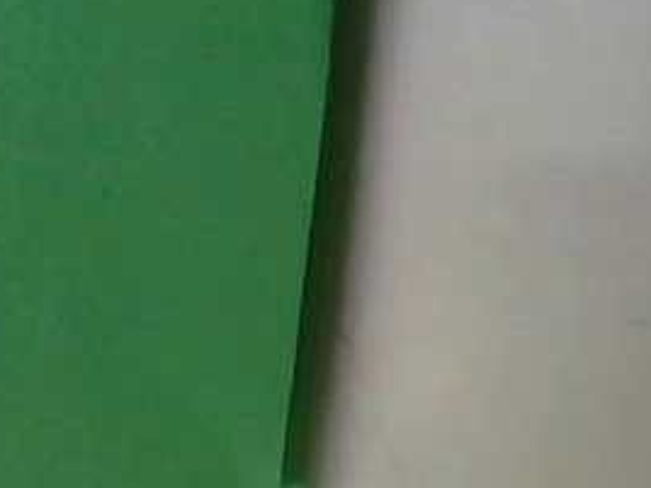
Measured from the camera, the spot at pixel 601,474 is 2.7 inches away.
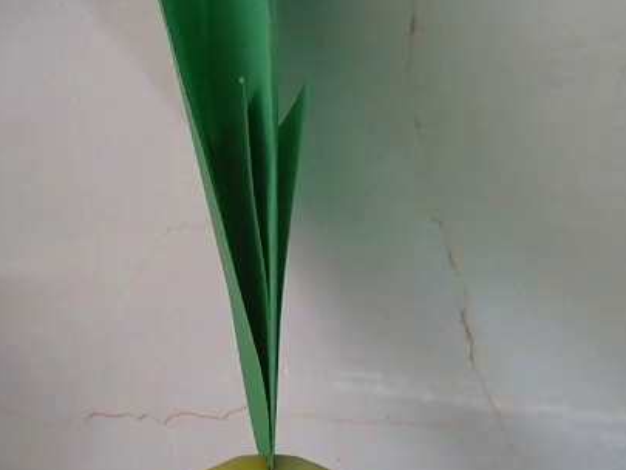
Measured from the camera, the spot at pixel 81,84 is 8.7 inches away.
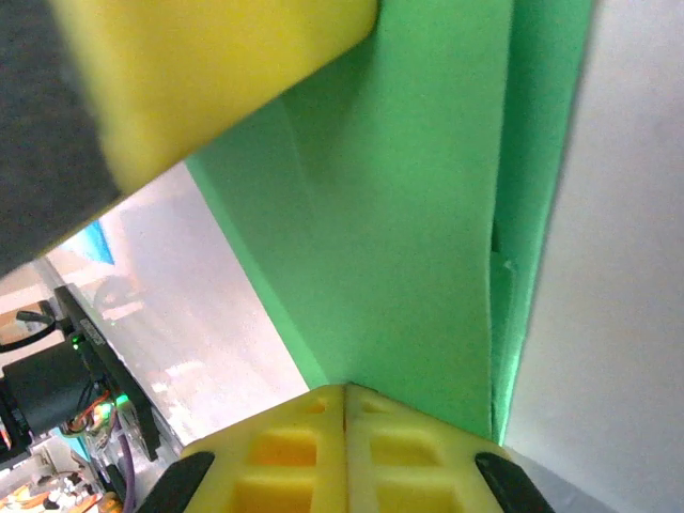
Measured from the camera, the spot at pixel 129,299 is 8.7 inches away.
